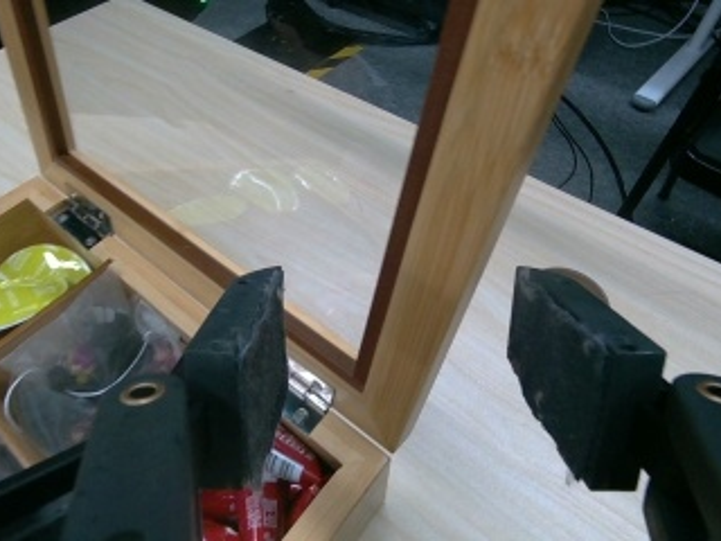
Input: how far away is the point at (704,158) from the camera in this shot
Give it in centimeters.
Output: 70.4
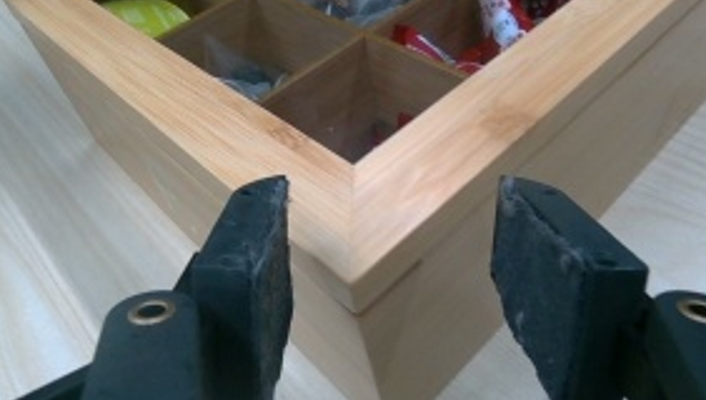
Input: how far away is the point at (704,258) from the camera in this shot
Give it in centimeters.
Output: 19.6
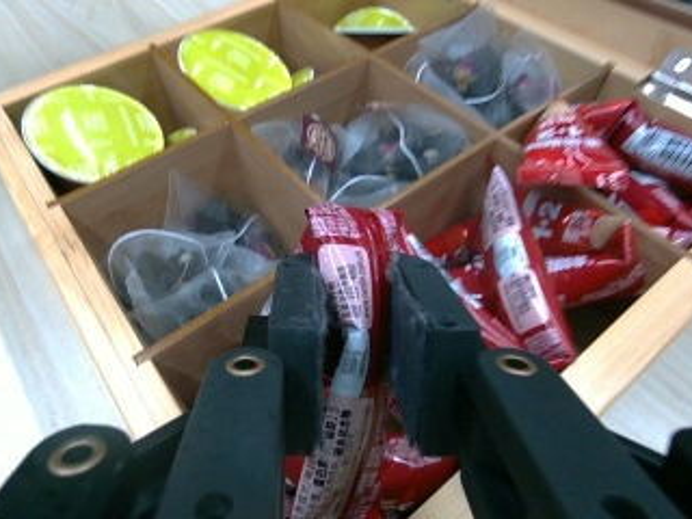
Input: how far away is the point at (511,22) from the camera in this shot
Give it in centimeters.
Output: 22.0
